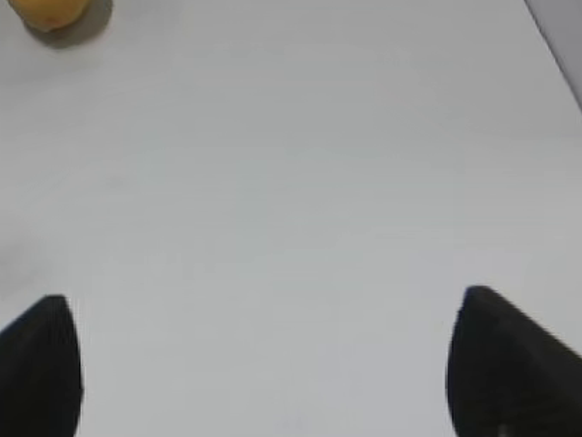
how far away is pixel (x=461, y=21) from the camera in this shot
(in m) 0.499 metres.
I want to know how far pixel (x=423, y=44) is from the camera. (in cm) Pixel (x=423, y=44) sits about 48.4 centimetres away.
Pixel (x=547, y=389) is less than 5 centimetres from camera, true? no
